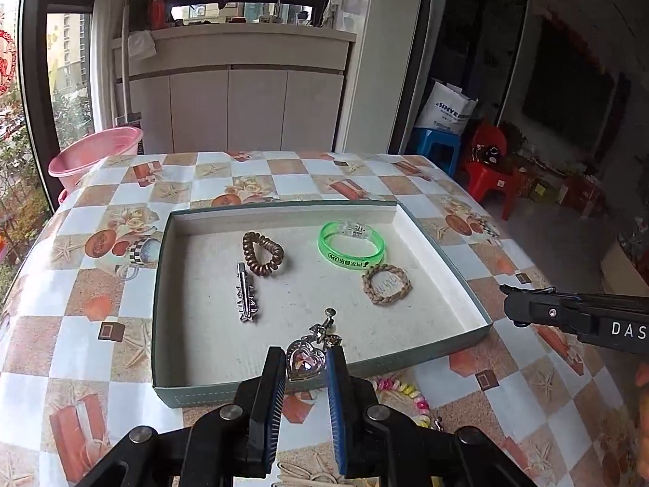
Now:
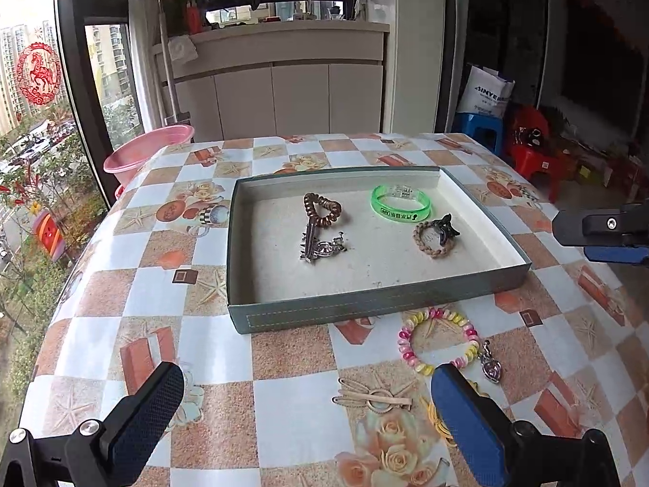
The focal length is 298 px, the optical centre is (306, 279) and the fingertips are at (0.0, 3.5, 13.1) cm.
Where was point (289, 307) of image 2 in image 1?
[220, 389]
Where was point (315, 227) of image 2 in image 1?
[253, 275]
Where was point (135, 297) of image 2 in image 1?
[60, 354]
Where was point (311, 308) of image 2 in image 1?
[245, 387]
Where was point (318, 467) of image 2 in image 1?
out of view
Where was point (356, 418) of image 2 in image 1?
out of view
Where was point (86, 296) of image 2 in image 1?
[13, 346]
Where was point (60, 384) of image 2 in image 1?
out of view
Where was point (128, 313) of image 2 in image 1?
[54, 374]
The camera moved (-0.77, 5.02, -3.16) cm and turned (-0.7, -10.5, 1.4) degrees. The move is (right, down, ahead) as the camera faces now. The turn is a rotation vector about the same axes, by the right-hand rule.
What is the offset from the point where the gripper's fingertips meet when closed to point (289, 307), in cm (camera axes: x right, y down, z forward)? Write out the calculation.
Match in image 1: (220, 389)
Lens distortion: too large to triangulate
Estimated depth ≈ 21.9 cm
Right of the camera = (x - centre x) × depth / focal length = (289 - 306) × 21.9 / 298 = -1.2 cm
Down from the camera = (y - centre y) × depth / focal length = (307 - 279) × 21.9 / 298 = 2.1 cm
Offset = (right, down, depth) - fingertips = (-1.2, 2.1, 21.9) - (0.0, 3.5, 13.1) = (-1.2, -1.4, 8.8) cm
Between the fingers? no
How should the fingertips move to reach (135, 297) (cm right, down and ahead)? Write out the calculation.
Match in image 1: (60, 354)
Lens distortion: too large to triangulate
Estimated depth ≈ 25.7 cm
Right of the camera ≈ -16.8 cm
Down from the camera ≈ 1.8 cm
Offset = (right, down, depth) - fingertips = (-16.8, 1.8, 25.7) - (0.0, 3.5, 13.1) = (-16.8, -1.7, 12.6) cm
Between the fingers? no
